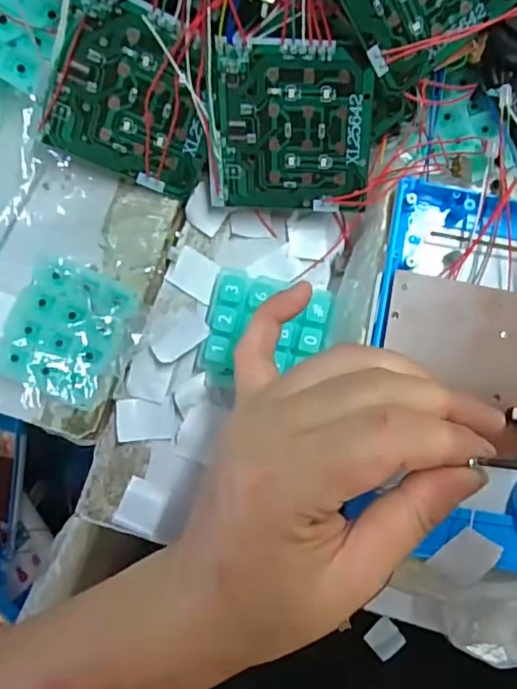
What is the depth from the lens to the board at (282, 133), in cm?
25.7
